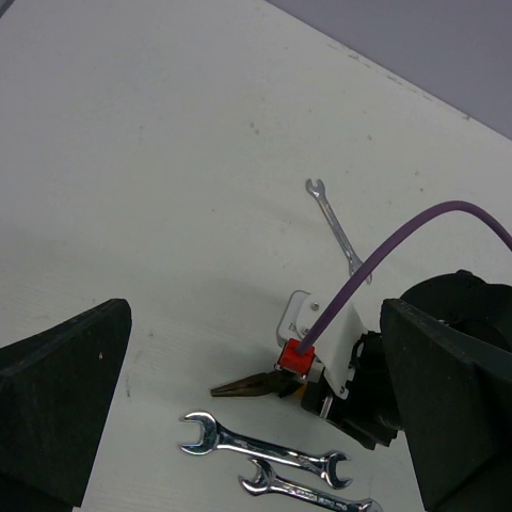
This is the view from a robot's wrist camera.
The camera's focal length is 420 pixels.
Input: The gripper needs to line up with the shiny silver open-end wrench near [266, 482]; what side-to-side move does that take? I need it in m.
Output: Something like 0.002 m right.
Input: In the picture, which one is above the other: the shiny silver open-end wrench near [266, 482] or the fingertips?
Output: In the picture, the fingertips are above the shiny silver open-end wrench near [266, 482].
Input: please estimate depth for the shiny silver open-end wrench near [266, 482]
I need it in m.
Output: Roughly 0.387 m.
